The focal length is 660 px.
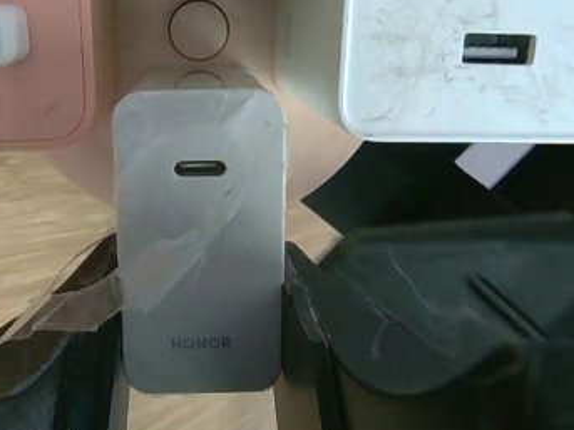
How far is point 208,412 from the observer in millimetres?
448

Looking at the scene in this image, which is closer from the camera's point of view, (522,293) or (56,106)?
(56,106)

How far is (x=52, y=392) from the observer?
0.230 feet

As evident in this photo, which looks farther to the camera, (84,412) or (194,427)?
(194,427)

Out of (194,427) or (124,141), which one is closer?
(124,141)

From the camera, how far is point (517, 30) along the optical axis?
3.81 inches

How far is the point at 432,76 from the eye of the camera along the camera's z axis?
9.8cm

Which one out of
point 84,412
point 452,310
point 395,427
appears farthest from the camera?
point 452,310

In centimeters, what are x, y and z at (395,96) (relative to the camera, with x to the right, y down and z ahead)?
(1.6, -1.8, 9.9)

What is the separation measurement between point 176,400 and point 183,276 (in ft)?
1.010

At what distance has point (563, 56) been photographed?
9.9cm

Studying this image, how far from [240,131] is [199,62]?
45 mm

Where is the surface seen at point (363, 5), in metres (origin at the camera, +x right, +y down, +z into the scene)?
(0.011, -0.030, 0.093)

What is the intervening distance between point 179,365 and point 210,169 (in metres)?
0.035

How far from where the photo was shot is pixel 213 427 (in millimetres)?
464

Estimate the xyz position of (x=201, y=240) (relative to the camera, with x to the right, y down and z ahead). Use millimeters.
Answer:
(-14, 4, 107)

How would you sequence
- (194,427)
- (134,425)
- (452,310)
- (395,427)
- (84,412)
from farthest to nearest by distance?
1. (194,427)
2. (134,425)
3. (452,310)
4. (84,412)
5. (395,427)

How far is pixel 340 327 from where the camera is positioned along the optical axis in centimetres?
9.4

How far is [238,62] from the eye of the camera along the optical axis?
146 millimetres

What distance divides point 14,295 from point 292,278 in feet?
0.520

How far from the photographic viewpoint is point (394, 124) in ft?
0.330

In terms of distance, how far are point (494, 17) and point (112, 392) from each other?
0.084 meters
